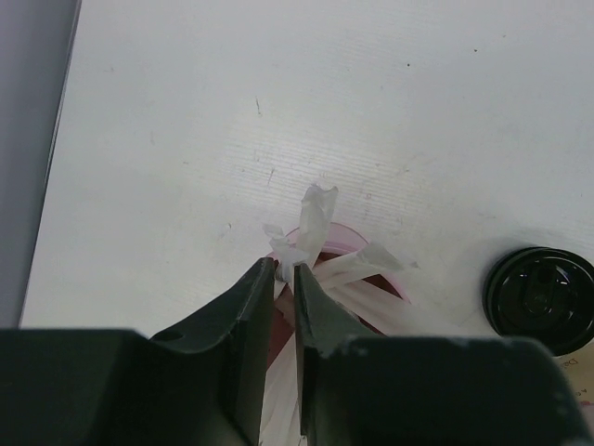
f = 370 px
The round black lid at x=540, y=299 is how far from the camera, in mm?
Roughly 309 mm.
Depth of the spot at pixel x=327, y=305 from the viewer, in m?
The spot at pixel x=327, y=305 sits about 0.096 m away.
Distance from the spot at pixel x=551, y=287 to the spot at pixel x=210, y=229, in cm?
roughly 30.9 cm
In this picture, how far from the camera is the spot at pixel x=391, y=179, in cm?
Its depth is about 33.6 cm.
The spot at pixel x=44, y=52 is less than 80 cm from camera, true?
yes
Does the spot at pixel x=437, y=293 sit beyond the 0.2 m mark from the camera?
yes
